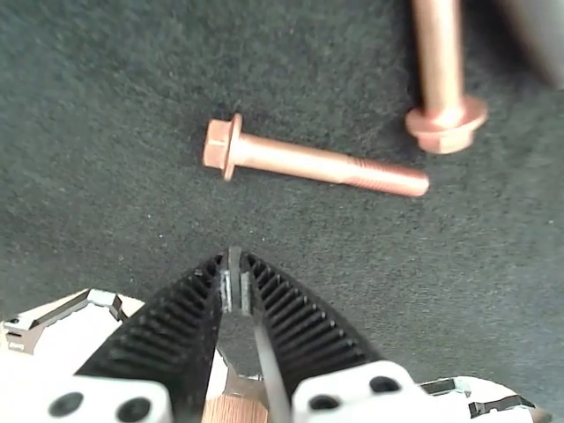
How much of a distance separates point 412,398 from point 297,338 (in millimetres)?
28

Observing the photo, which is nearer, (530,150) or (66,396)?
(66,396)

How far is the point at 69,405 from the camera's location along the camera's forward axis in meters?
0.071

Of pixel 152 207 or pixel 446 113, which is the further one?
pixel 152 207

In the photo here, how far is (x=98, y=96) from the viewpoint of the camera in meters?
0.131

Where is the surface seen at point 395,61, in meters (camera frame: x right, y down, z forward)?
(0.033, -0.039, 0.109)

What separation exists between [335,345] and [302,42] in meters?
0.078

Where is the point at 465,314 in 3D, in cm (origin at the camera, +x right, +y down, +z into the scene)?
(8.3, 4.6, 17.4)

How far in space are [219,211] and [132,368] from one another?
0.081 meters

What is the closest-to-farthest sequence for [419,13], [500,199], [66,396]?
[66,396] → [419,13] → [500,199]

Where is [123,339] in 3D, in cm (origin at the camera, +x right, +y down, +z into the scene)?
(-3.2, 2.9, 8.7)

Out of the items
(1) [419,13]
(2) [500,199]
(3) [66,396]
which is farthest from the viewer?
(2) [500,199]

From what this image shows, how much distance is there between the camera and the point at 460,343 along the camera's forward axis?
188 millimetres

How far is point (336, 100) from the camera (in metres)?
0.118

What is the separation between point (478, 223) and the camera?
14.1 cm

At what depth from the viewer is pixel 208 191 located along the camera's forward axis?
0.492ft

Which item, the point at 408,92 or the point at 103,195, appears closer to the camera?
the point at 408,92

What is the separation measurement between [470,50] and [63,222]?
0.166 meters

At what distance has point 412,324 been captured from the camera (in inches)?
7.25

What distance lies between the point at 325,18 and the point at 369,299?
12.0 cm

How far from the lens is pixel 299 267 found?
0.561 feet

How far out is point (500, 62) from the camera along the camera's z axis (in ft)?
0.346

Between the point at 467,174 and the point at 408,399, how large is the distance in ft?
0.266
